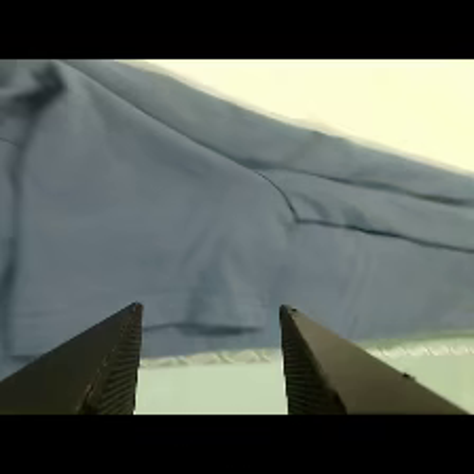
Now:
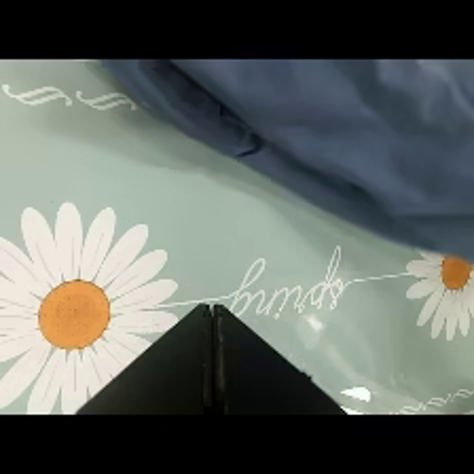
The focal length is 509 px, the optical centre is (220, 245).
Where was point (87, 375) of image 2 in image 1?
out of view
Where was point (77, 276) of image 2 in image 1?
out of view
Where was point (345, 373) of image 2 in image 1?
out of view
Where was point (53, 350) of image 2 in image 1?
out of view
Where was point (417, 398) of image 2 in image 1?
out of view
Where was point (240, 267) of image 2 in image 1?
out of view
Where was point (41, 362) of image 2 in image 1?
out of view
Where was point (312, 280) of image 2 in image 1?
out of view
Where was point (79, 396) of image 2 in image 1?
out of view
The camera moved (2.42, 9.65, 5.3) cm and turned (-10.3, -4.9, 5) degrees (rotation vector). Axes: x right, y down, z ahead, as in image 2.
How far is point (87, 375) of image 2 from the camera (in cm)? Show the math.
Match in image 1: out of view, so can't triangulate
Estimated depth ≈ 27.8 cm
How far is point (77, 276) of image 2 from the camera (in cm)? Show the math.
Match in image 1: out of view, so can't triangulate
Estimated depth ≈ 27.1 cm
